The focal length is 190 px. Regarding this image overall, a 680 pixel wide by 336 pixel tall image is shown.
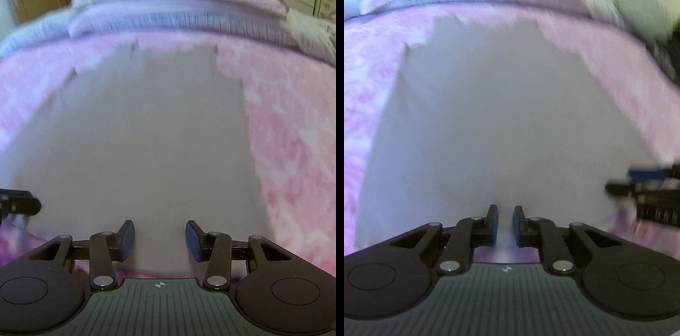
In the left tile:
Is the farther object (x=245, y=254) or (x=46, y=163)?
(x=46, y=163)

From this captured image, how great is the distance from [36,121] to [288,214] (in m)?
0.407

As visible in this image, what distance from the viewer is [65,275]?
5.3cm

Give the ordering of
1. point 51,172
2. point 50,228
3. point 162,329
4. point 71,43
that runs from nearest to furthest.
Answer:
1. point 162,329
2. point 50,228
3. point 51,172
4. point 71,43

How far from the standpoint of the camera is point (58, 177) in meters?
0.213

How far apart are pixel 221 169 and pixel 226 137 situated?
0.054m

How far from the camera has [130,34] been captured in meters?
0.538

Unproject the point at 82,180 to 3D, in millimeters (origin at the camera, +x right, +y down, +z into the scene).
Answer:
(-98, 14, 209)

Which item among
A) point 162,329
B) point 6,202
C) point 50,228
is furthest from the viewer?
point 50,228

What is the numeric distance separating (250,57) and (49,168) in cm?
50.1

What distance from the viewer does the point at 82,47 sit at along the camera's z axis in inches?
20.63

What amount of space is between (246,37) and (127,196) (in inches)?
24.47

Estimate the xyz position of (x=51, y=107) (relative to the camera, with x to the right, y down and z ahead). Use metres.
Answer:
(-0.220, -0.120, 0.309)

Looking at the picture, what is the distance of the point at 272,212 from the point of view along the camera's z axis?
17.7cm

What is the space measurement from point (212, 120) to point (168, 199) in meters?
0.136

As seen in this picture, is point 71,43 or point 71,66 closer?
point 71,66

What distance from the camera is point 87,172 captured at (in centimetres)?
21.5

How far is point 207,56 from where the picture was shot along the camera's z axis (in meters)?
0.403

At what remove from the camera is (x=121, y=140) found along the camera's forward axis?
0.243 m

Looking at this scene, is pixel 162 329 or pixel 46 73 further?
pixel 46 73

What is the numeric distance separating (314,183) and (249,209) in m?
0.107

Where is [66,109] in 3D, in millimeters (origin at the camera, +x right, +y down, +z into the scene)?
(-178, -106, 299)

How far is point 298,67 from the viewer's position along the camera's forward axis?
39.8cm
